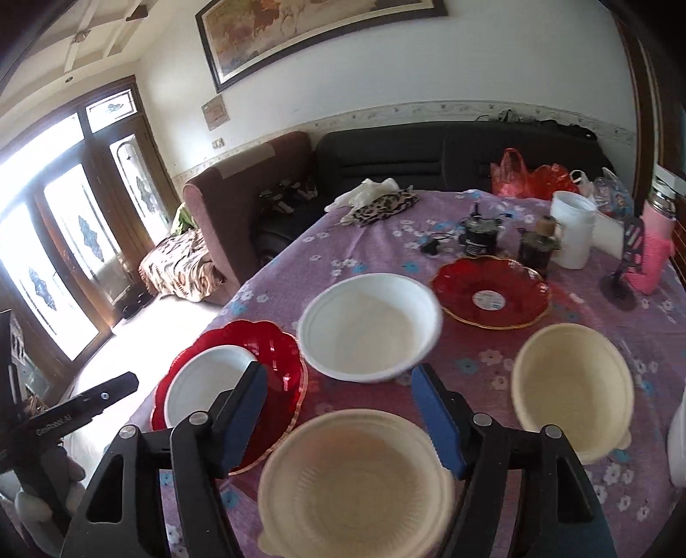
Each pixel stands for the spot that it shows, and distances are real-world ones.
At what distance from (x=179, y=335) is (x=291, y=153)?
1.533 meters

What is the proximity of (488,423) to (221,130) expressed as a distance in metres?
2.724

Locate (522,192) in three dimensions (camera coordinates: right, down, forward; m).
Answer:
(0.745, -0.418, 0.818)

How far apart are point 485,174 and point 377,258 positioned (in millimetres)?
1088

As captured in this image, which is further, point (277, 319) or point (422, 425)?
point (277, 319)

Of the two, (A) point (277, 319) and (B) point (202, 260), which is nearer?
(A) point (277, 319)

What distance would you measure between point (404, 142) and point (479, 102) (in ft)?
1.832

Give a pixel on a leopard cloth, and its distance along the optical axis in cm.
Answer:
(382, 206), 56.1 cm

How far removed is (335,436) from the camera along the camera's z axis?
20.0 centimetres

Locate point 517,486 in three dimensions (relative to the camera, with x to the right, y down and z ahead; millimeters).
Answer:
(154, 164, 142)

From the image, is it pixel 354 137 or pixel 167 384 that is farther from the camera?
pixel 354 137

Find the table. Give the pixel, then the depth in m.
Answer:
(386, 241), 0.485 m

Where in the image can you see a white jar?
(573, 232)

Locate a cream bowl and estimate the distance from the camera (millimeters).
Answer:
[356,485], 188 millimeters

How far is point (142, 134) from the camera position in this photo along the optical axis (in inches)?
80.67

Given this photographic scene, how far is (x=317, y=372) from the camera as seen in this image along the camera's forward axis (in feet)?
0.975

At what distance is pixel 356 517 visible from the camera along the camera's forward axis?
0.165 metres

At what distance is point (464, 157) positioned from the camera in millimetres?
1118

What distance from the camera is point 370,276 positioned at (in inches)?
12.87

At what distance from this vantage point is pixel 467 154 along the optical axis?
110.5 centimetres

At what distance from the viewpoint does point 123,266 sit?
90.36 inches

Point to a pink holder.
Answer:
(648, 258)
